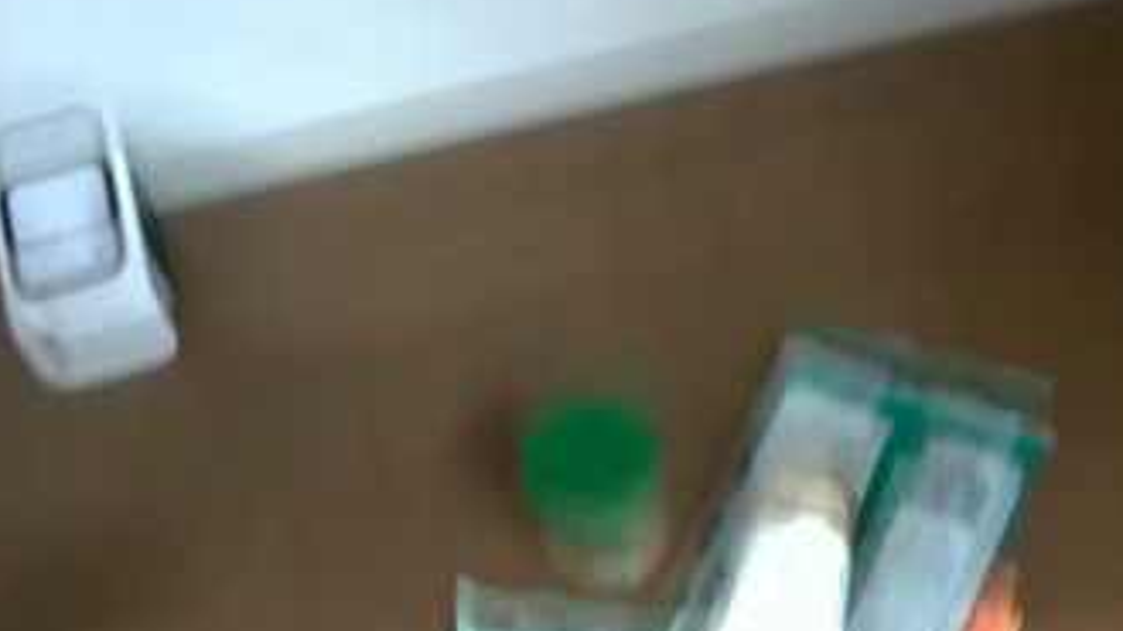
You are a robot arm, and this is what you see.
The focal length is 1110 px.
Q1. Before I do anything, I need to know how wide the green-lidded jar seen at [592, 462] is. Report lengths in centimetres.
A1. 6.4 centimetres.

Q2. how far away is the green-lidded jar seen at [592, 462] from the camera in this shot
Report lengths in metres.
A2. 0.516 metres.

